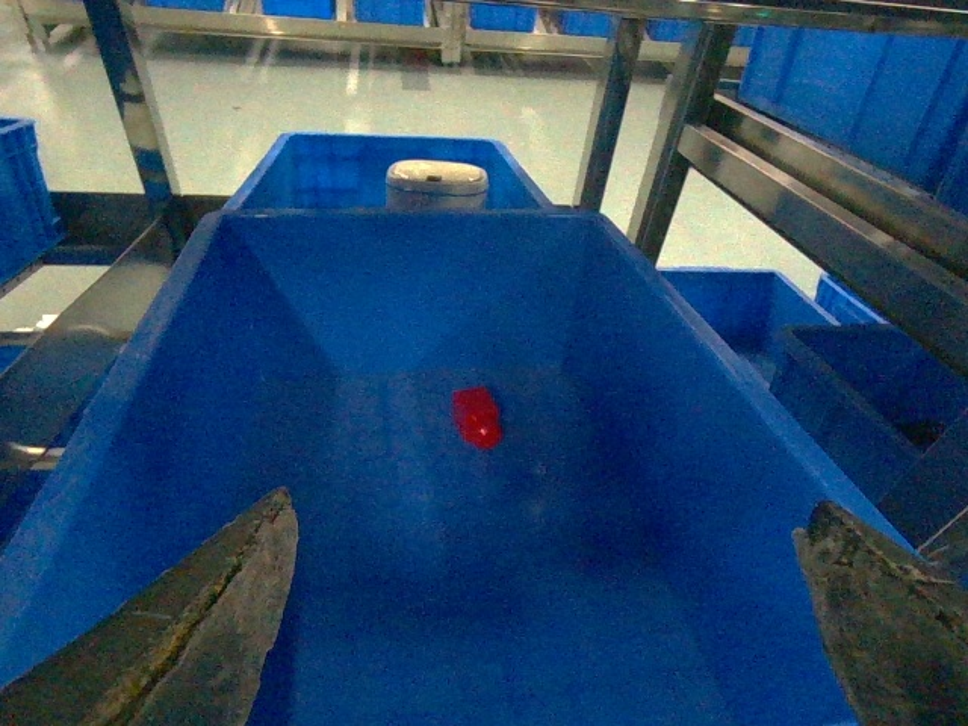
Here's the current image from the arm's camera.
Q: Teleop check — nudging the hand 11 centimeters forward, would it still be short of the large blue crate at (593,570)? (yes/no)
A: Yes
Q: If the end effector should aim straight at the large blue crate at (593,570), what in-plane move is needed? Answer in a sentence.
A: Correction is 5.8 centimeters to the right and 27.5 centimeters down.
